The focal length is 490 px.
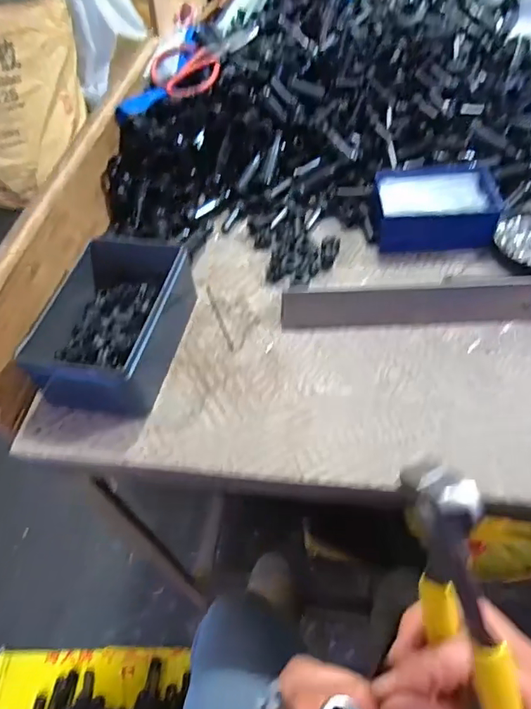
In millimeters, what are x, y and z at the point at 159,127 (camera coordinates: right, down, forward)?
(-122, -262, 567)

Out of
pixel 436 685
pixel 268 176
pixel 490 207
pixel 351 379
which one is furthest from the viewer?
pixel 268 176

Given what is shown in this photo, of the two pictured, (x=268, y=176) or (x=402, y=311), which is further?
(x=268, y=176)

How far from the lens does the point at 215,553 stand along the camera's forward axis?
3.214 ft

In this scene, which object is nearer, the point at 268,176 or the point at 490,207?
the point at 490,207

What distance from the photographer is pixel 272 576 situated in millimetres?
882

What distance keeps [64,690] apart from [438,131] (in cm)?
113.3

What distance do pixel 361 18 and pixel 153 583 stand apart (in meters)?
1.059

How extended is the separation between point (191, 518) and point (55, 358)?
2.312 ft

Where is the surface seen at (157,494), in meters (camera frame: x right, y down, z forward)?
(-0.236, 0.306, 1.069)

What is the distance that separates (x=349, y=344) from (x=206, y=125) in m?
0.321

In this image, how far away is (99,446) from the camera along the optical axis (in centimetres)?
38.9

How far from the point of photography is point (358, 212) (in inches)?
20.28

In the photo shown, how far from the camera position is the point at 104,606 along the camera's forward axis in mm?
1042

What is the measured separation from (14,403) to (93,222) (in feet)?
0.687

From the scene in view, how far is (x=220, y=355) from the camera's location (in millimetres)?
435

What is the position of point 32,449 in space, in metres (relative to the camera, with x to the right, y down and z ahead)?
(-0.188, 0.076, 0.395)

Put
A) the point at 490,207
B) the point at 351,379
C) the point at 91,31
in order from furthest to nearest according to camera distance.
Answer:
the point at 91,31 > the point at 490,207 > the point at 351,379

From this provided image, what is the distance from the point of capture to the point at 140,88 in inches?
23.40

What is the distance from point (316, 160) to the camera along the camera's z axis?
56.6 centimetres

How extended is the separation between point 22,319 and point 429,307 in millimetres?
354

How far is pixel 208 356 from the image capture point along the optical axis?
435mm

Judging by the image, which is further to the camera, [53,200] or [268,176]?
[268,176]
